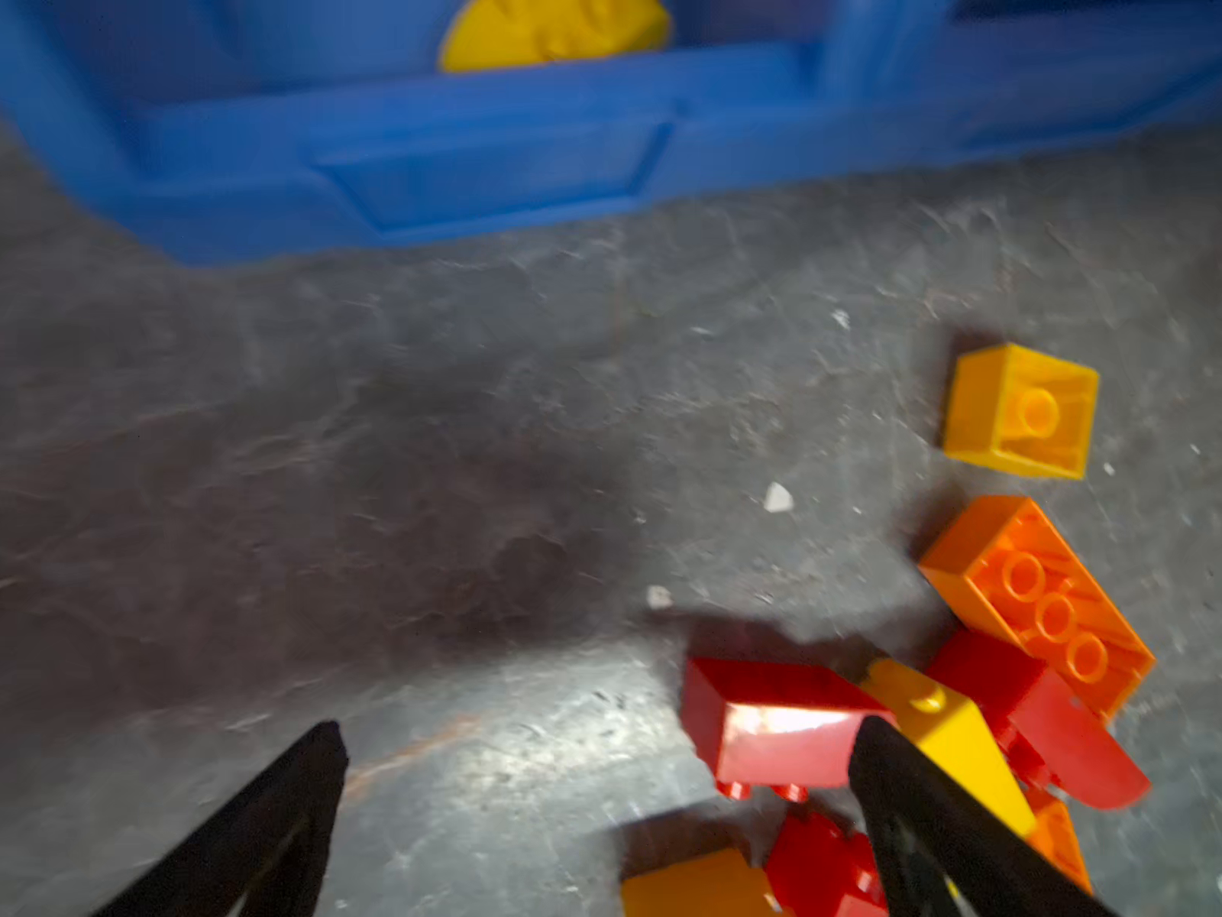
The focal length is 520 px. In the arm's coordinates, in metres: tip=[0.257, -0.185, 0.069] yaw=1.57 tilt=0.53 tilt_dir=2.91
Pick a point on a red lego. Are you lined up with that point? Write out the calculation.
Red lego: pixel (774, 739)
Spot straight below the gripper: (564, 647)
Offset right in the picture: about 0.050 m
Offset up in the picture: about -0.015 m
Picture right, in the arm's axes = (cos(yaw), sin(yaw)) = (cos(1.57), sin(1.57)) = (0.001, 1.000)
Picture up, in the arm's axes = (-sin(yaw), cos(yaw)) = (-1.000, 0.001)
Move = offset right * picture right + offset up * picture up = 0.050 * (0.001, 1.000) + (-0.015) * (-1.000, 0.001) = (0.015, 0.050) m
Target = tip + move = (0.257, -0.185) + (0.015, 0.050) = (0.272, -0.135) m
Distance to move = sqrt(0.015^2 + 0.050^2) = 0.052 m
Lined up (within 0.02 m)? 0.052 >= 0.02, so no
